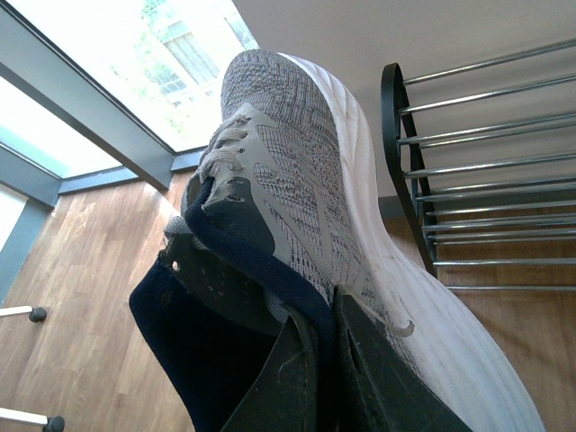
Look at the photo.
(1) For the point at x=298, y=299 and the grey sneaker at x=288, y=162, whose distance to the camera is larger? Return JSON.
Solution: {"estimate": "grey sneaker at x=288, y=162"}
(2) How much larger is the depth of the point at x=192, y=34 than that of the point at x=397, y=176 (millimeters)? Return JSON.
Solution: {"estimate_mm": 564}
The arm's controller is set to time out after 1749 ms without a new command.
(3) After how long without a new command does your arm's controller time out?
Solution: 1749 ms
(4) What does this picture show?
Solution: A grey knit shoe with a white sole and navy trim is held up close to the camera, above a wooden floor with a metal-barred rack and large windows behind it.
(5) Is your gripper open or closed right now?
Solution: It looks closed around the shoe.
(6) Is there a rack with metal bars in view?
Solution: Yes, on the right.
